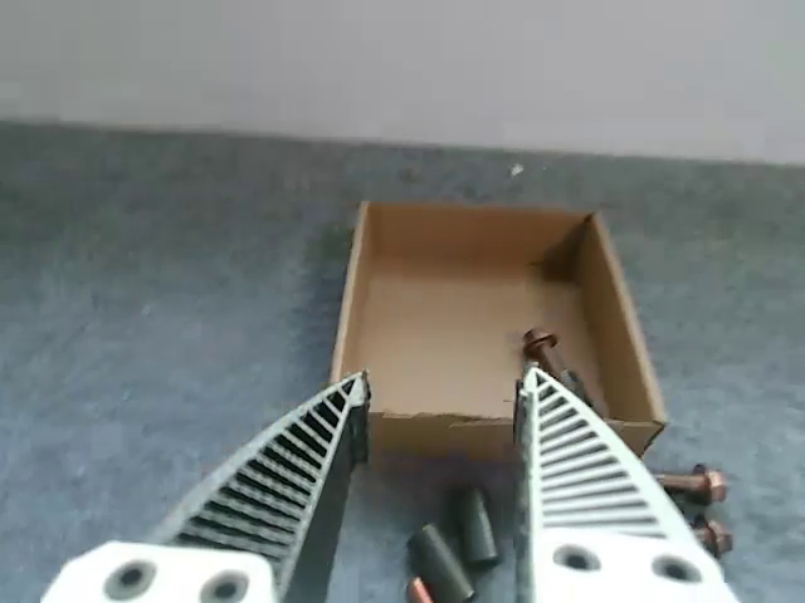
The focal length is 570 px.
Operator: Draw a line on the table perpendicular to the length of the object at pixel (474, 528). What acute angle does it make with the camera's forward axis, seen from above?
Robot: 85°
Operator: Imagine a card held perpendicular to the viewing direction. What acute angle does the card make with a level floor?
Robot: 43°
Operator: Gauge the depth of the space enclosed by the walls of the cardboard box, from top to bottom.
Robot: 5 cm
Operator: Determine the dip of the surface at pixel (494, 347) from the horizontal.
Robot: 0°
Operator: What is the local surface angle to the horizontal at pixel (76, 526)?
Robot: 0°
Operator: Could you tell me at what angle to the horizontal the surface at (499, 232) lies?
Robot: 90°
